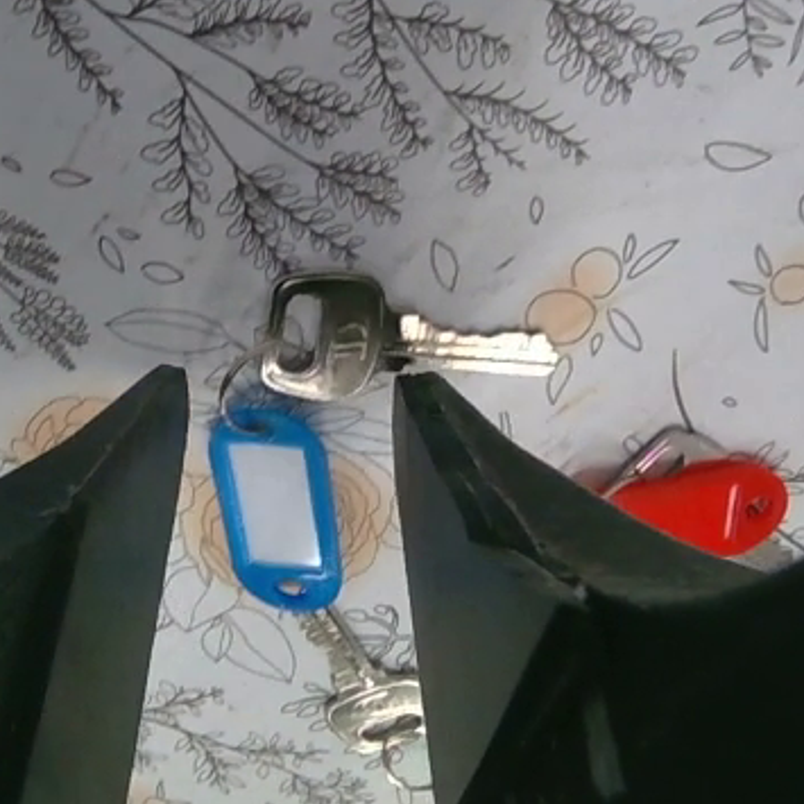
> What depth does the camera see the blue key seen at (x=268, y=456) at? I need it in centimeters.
Around 16 centimeters.
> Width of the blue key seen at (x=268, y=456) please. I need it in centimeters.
Maybe 2 centimeters.
